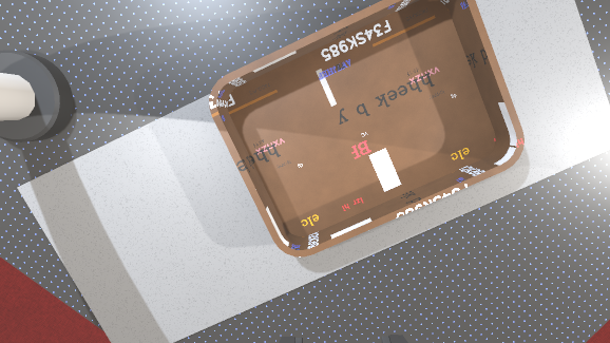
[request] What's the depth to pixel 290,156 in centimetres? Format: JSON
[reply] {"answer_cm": 38.4}
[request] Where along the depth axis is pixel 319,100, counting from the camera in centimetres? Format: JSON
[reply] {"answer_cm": 37.4}
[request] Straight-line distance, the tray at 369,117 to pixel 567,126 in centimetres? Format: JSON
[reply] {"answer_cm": 21.0}
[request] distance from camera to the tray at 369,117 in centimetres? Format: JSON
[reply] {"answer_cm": 37.5}
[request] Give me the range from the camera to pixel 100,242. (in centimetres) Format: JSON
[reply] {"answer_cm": 40.8}
